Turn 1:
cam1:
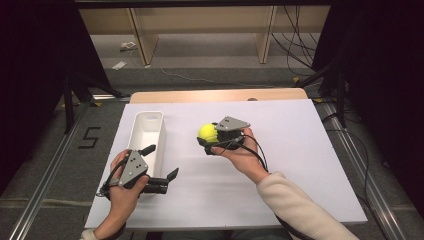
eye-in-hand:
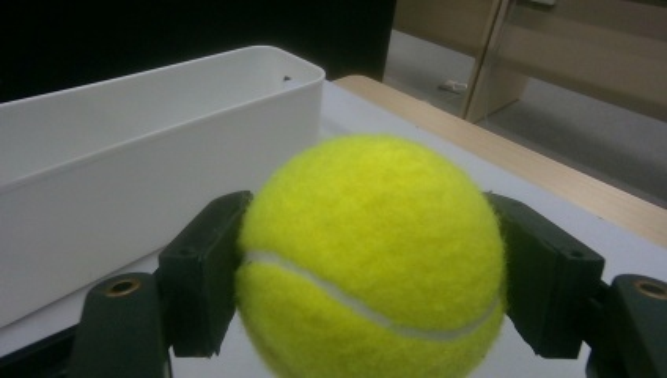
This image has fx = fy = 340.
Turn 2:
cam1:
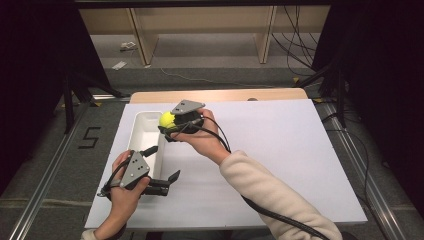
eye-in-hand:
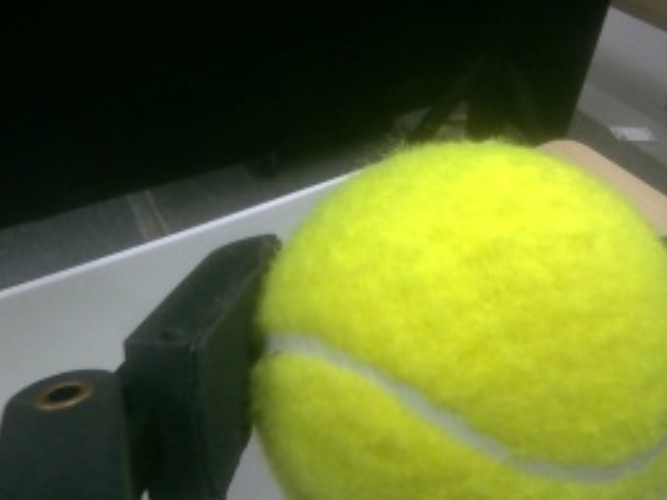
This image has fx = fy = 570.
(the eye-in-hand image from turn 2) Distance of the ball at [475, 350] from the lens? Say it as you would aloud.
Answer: Five centimetres
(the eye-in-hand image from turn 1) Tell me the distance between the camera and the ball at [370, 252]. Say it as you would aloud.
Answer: Six centimetres
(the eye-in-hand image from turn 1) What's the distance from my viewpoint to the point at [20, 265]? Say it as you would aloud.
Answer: Nineteen centimetres
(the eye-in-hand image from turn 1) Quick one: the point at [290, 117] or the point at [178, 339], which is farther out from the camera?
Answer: The point at [290, 117]
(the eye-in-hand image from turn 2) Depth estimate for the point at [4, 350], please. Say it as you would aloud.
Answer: Twenty-two centimetres
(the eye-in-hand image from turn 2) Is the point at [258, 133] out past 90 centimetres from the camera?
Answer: Yes
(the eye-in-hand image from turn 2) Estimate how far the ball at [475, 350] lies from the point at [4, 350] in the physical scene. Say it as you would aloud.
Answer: Twenty-one centimetres
